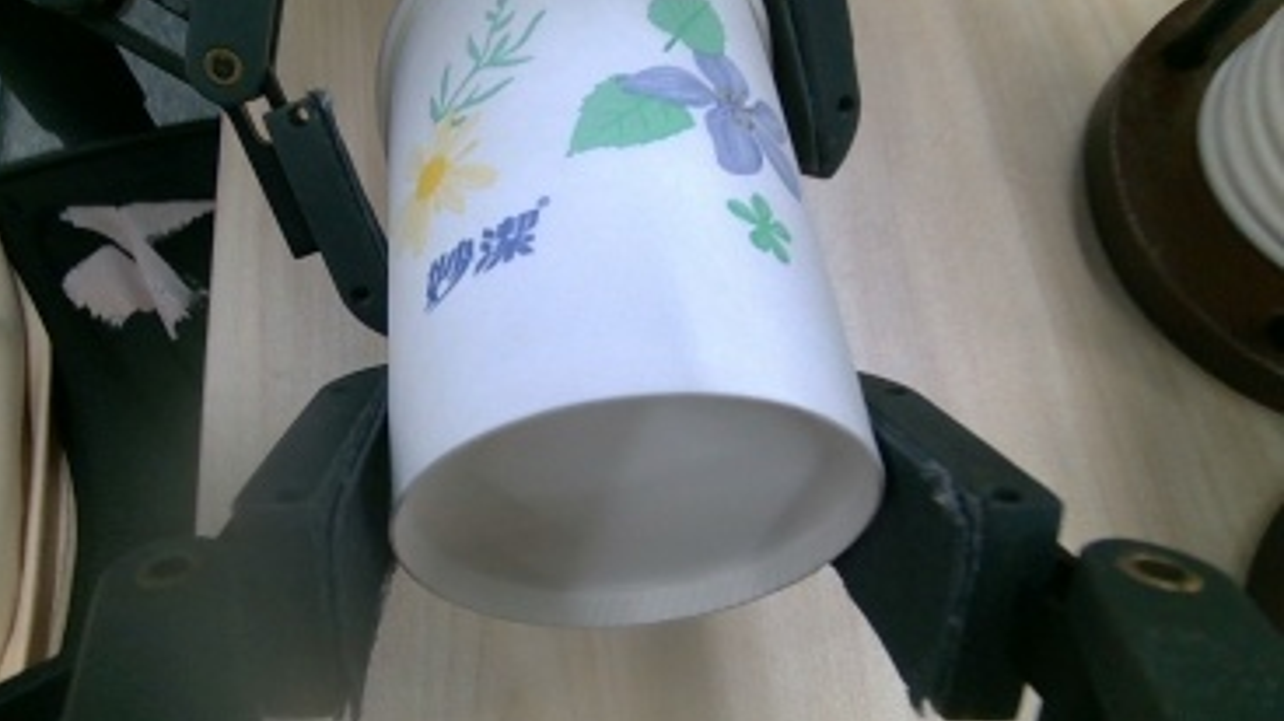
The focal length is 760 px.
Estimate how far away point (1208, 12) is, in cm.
15.2
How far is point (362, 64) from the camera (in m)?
0.20
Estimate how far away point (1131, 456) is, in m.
0.15
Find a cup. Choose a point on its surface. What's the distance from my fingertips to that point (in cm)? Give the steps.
Where the fingertips would meet: pixel (600, 418), depth ≈ 11.2 cm
Cup: pixel (638, 470), depth ≈ 6.7 cm
Ahead = object depth − fingertip depth = 6.7 − 11.2 = -4.5 cm
Right of the fingertips ≈ 0.0 cm
Down from the fingertips ≈ 0.2 cm
Total distance = √(ahead² + right² + down²) = √((-4.5)² + 0.0² + 0.2²) = 4.5 cm
